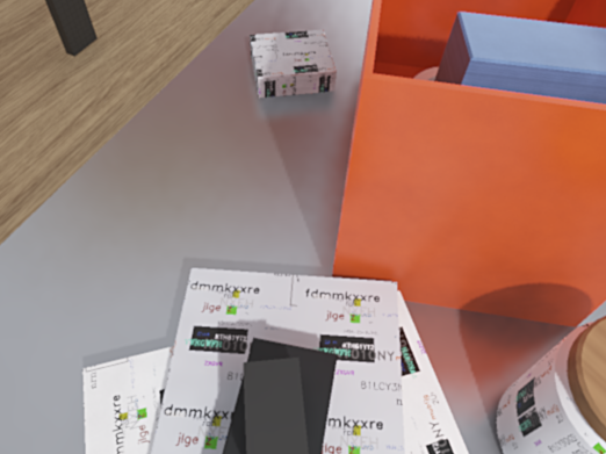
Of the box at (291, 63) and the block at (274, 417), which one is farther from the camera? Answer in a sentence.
Depth comparison of the block at (274, 417) and the box at (291, 63): the farther is the box.
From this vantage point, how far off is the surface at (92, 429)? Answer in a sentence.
The camera is separated from the surface at (92, 429) by 34.3 cm.
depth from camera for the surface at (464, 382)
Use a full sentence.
The distance between the camera and the surface at (464, 382) comes out to 39.1 cm.
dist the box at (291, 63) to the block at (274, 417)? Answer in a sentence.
Between the box at (291, 63) and the block at (274, 417), the distance is 38.7 cm.
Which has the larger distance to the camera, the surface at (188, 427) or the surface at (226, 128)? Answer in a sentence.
Ranking the surface at (188, 427) and the surface at (226, 128) by depth, the farther comes out as the surface at (226, 128).
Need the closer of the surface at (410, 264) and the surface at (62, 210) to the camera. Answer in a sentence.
In this photo, of the surface at (410, 264) and the surface at (62, 210), the one closer to the camera is the surface at (410, 264).
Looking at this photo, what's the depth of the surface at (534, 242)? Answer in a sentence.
The range from the camera to the surface at (534, 242) is 33.4 cm.
